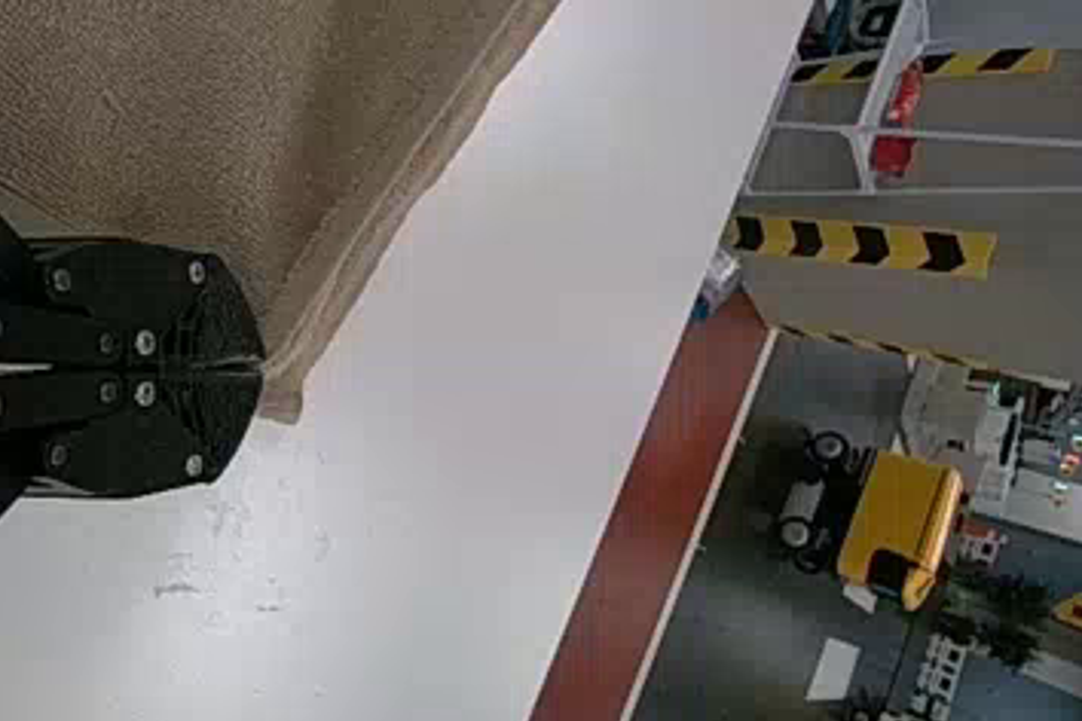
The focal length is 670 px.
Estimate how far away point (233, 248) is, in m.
0.230
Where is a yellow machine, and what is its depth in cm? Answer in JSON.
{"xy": [903, 523], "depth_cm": 337.3}
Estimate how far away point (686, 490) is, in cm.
265.4
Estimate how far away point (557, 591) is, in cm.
47.5
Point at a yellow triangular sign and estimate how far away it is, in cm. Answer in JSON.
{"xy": [1080, 615], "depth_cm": 297.9}
